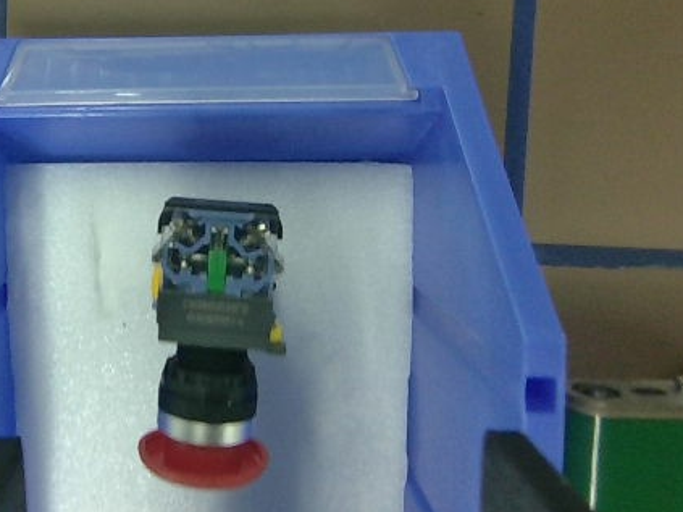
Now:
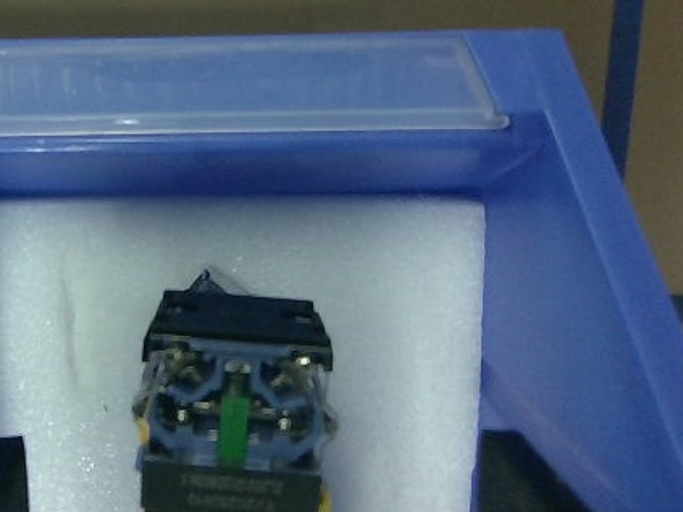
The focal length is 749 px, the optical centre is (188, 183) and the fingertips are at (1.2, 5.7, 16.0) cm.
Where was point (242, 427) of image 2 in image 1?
[222, 270]
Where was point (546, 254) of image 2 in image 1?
[448, 195]
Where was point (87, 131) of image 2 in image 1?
[116, 101]
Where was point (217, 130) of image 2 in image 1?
[210, 100]
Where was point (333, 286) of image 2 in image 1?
[298, 228]
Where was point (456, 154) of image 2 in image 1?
[383, 121]
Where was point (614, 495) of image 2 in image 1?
[487, 354]
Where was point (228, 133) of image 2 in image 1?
[218, 102]
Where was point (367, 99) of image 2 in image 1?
[318, 78]
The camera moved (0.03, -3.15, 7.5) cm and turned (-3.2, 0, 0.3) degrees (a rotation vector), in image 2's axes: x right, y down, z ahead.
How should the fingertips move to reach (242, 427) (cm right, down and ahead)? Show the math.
In image 1: (222, 270)
Lens distortion: small
Without the rotation = (222, 270) rotated by (3.2, 0, -0.3) degrees = (222, 228)
Disparity in y = 228 − 427 = -199 px
Pixels from centre = 228 − 183 = 45 px
Depth = (focal length × move down − pixels from centre × move ahead) / disparity = (749 × (-3.15) − 45 × 7.5) / (-199) = (-2359.35 − 337.5) / (-199) = -2696.85 / (-199) = 13.6 cm
Right of the camera = (x − centre x) × depth / focal length = (242 − 188) × 13.6 / 749 = 1.0 cm
Down from the camera = (y − centre y) × depth / focal length = (427 − 183) × 13.6 / 749 = 4.4 cm
From the fingertips = (right, down, depth) − fingertips = (1.0, 4.4, 13.6) − (1.2, 5.7, 16.0) = (-0.2, -1.3, -2.4) cm
If I closed now, would that point be between the fingertips? maybe
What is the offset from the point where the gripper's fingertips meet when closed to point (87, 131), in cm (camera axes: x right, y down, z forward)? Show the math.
In image 1: (116, 101)
Lens distortion: small
Without the rotation = (116, 101) rotated by (3.2, 0, -0.3) degrees = (115, 59)
Disparity in y = 59 − 131 = -72 px
Pixels from centre = 59 − 183 = -124 px
Depth = (focal length × move down − pixels from centre × move ahead) / disparity = (749 × (-3.15) − (-124) × 7.5) / (-72) = (-2359.35 − (-930)) / (-72) = -1429.35 / (-72) = 19.9 cm
Right of the camera = (x − centre x) × depth / focal length = (87 − 188) × 19.9 / 749 = -2.7 cm
Down from the camera = (y − centre y) × depth / focal length = (131 − 183) × 19.9 / 749 = -1.4 cm
From the fingertips = (right, down, depth) − fingertips = (-2.7, -1.4, 19.9) − (1.2, 5.7, 16.0) = (-3.9, -7.1, 3.9) cm
If I closed now, would that point be between the fingertips? no
